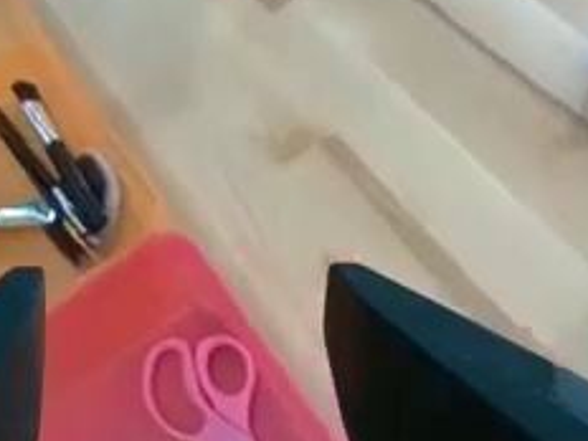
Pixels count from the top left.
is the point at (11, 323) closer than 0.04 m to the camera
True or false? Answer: false
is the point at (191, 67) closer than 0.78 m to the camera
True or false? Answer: true
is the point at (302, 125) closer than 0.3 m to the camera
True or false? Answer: false
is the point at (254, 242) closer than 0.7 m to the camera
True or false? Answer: true
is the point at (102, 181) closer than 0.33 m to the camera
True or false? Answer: false
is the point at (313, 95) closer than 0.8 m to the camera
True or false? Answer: true
